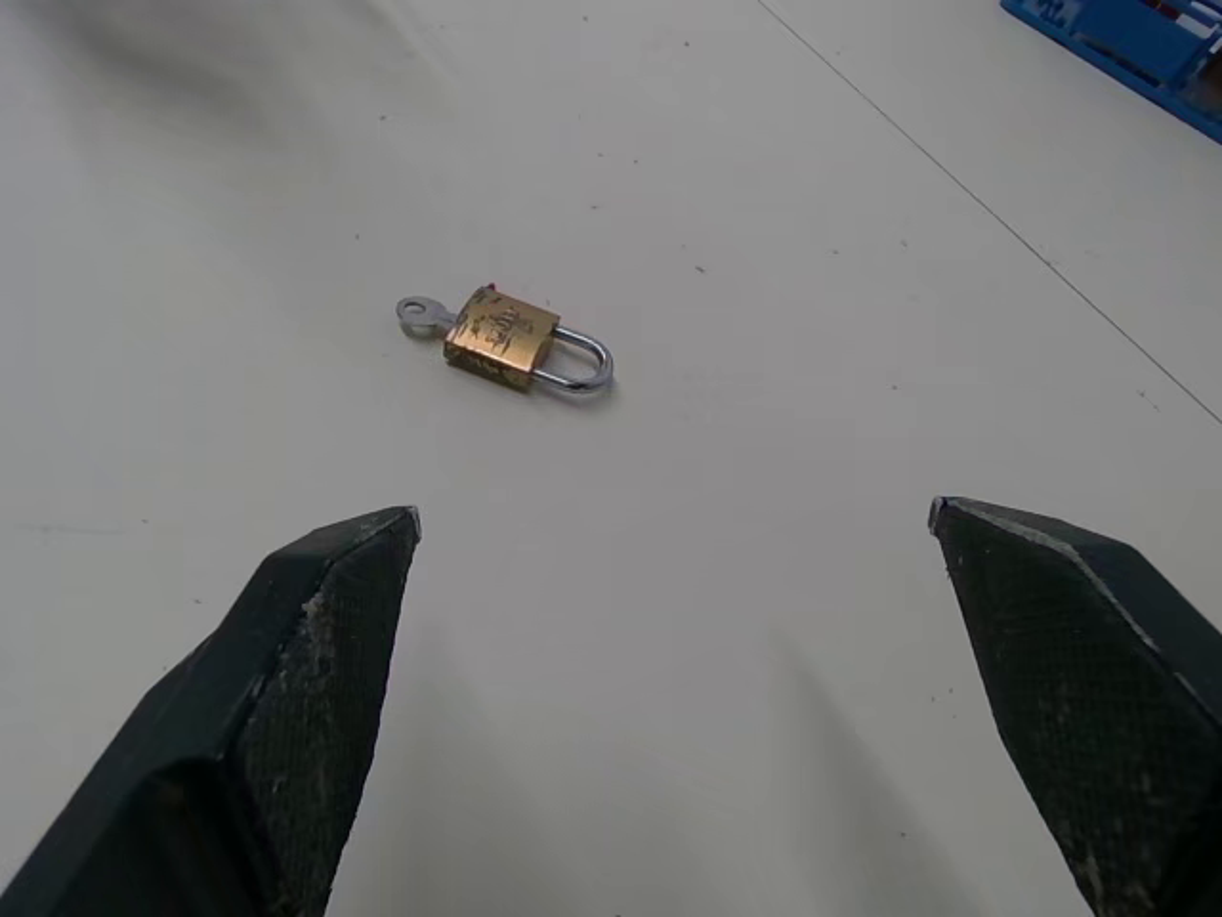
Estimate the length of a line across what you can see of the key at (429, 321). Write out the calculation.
Actual size ≈ 1.5 cm
Edge pixels: (396, 305), (447, 331)
Apparent size = √((447 − 396)² + (331 − 305)²) = 57 px
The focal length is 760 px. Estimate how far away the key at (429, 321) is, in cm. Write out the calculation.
Depth = focal length × actual size / apparent size = 760 × 1.5 / 57 = 20.0 cm
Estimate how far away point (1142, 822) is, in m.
0.063
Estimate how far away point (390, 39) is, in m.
0.271
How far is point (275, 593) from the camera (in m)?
0.070
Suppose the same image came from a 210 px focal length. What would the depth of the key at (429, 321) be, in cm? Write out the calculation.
Depth = focal length × actual size / apparent size = 210 × 1.5 / 57 = 5.5 cm
